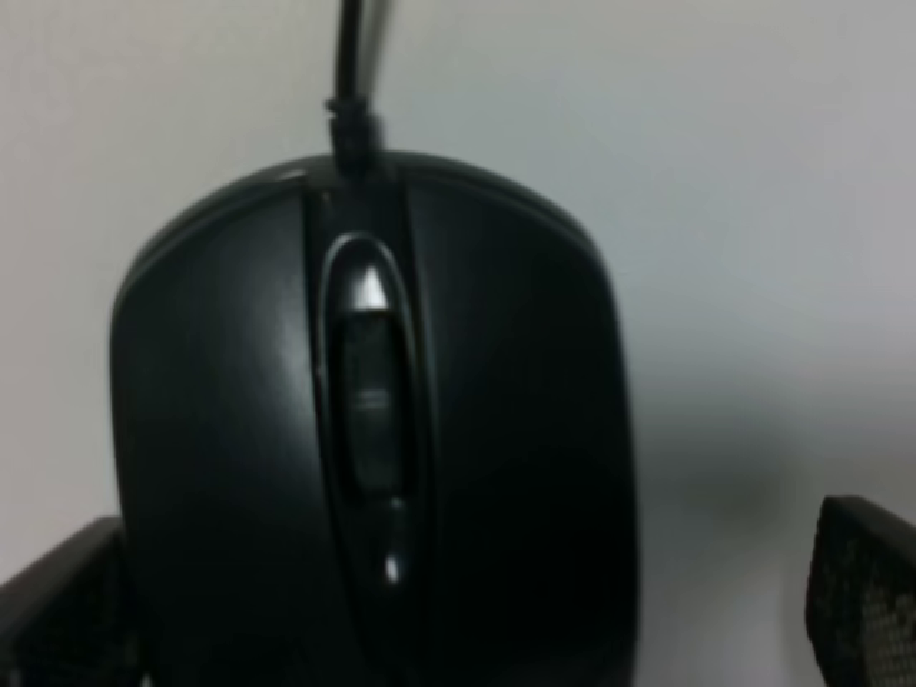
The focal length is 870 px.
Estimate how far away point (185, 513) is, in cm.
9.3
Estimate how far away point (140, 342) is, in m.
0.09
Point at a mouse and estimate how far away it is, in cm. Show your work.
Pixel: (369, 408)
Opposite edges: (110, 343), (621, 343)
Span in pixels = 621 - 110 = 511 px
Actual span ~ 5.6 cm
Distance from the camera = focal length * actual span / span in pixels = 870 * 5.6 / 511 = 9.5 cm
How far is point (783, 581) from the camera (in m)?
0.14
